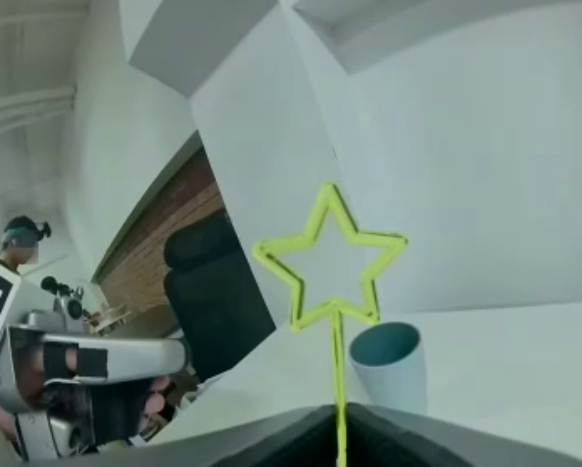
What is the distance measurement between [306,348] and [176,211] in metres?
1.174

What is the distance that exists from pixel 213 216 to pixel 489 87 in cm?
95.1

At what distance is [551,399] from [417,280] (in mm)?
484

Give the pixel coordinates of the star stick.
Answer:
[340,364]

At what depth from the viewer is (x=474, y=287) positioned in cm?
52.3

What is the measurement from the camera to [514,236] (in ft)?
1.439

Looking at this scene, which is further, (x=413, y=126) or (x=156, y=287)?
(x=156, y=287)

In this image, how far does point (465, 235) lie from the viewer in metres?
0.516

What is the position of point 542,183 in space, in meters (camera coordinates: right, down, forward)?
(0.515, -0.136, 0.378)

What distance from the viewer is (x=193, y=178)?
1191 millimetres

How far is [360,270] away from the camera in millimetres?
523

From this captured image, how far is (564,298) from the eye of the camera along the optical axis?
0.370m

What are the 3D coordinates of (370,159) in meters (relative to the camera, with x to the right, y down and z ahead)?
(0.185, -0.182, 0.591)

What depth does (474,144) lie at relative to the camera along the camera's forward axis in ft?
1.514

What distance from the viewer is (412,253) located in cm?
61.8

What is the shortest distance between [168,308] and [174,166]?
45.80 inches

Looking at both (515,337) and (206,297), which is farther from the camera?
(206,297)

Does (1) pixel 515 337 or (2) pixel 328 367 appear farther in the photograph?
(2) pixel 328 367
